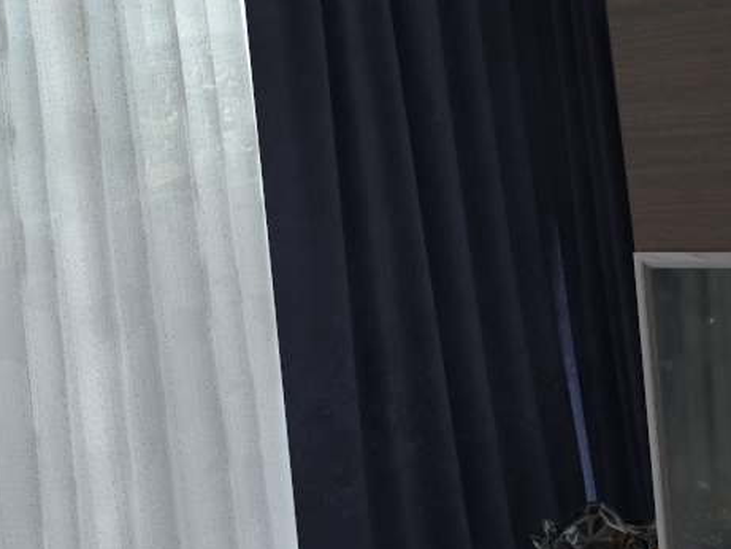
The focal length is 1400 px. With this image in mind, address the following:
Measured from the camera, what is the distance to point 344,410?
3548 mm

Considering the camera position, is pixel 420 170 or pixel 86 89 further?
pixel 420 170

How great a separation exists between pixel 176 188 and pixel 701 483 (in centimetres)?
136

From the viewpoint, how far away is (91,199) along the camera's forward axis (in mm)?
2995

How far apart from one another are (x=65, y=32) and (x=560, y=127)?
1735mm

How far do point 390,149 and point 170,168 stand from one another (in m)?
0.72

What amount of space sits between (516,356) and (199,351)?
1.14 metres

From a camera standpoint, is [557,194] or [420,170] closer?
[420,170]

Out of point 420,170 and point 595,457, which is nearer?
point 420,170

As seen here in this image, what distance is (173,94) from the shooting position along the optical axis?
314 centimetres

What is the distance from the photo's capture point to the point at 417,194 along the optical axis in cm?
372

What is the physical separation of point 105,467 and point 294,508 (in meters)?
0.61

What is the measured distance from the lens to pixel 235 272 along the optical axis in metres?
3.33

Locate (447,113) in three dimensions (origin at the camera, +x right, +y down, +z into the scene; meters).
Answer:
(0.22, -0.44, 3.80)

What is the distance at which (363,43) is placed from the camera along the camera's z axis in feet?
11.9

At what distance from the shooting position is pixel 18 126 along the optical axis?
9.56ft

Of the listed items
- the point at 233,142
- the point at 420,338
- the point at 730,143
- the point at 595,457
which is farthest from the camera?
the point at 595,457

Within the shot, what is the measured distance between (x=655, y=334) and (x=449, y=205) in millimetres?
1470

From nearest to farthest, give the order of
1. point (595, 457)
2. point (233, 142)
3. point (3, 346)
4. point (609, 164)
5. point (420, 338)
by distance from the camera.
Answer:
point (3, 346) → point (233, 142) → point (420, 338) → point (609, 164) → point (595, 457)

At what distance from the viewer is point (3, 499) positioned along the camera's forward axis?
9.51 feet

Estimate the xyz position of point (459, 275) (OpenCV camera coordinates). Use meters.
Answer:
(0.25, 0.00, 3.85)

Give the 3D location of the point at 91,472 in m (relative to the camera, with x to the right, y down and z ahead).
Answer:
(-0.60, 0.43, 3.07)

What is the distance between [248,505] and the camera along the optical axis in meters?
3.40
